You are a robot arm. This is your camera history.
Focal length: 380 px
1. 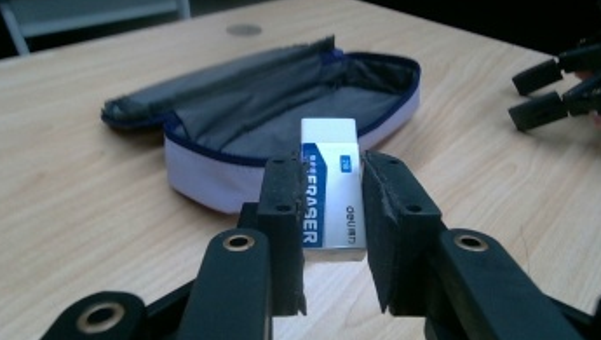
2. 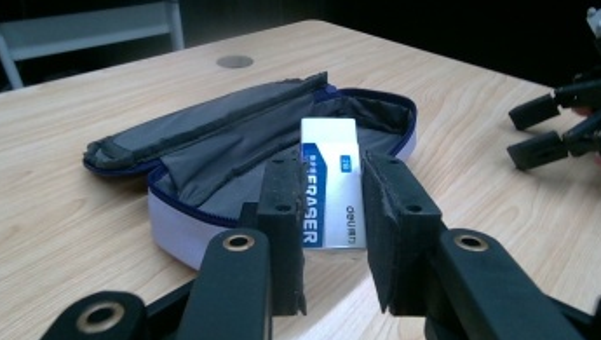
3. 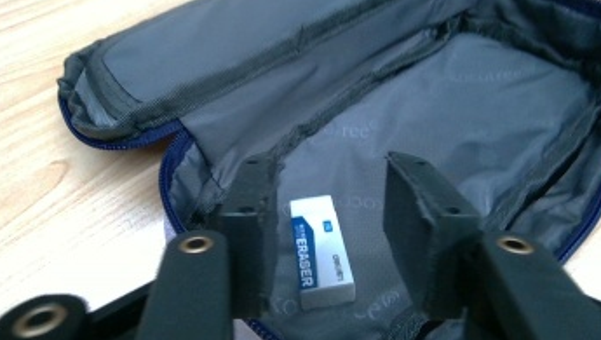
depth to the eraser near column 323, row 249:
137mm
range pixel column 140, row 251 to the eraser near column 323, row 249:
78mm
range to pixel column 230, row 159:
170mm
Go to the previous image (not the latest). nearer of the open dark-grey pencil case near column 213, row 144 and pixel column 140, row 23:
The open dark-grey pencil case near column 213, row 144
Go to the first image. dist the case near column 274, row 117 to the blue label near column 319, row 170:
229mm
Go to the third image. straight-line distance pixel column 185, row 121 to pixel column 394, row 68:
116mm
